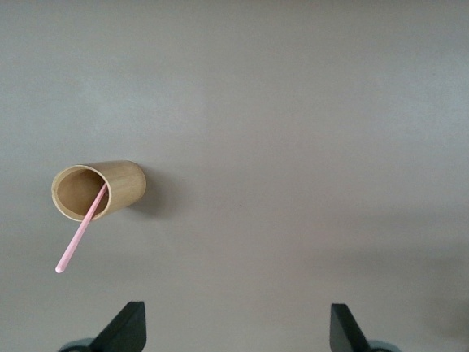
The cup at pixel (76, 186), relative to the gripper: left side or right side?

left

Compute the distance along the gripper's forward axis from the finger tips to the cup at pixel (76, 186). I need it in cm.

31.4

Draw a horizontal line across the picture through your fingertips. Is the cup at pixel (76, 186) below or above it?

above

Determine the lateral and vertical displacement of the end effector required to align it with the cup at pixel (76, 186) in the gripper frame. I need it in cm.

left by 26.5; up by 3.9

